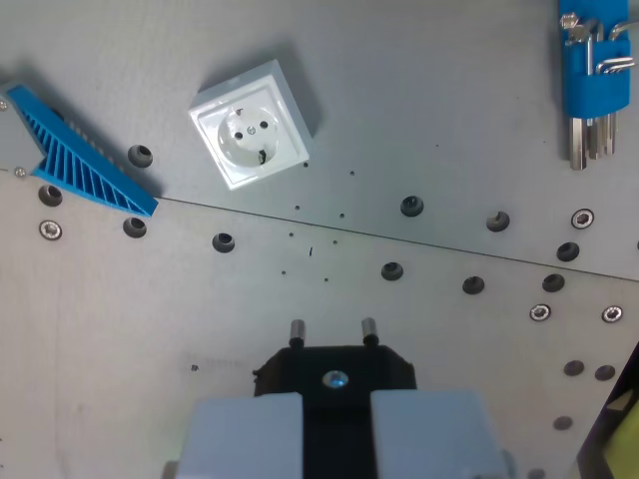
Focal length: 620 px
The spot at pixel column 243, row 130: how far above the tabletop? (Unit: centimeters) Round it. approx. 3 cm
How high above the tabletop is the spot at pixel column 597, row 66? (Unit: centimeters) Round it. approx. 2 cm
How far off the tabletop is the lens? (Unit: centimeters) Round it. approx. 43 cm
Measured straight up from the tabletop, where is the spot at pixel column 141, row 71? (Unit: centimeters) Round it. approx. 0 cm
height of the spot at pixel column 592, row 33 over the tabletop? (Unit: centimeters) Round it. approx. 2 cm
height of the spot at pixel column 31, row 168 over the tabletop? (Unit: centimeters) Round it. approx. 3 cm
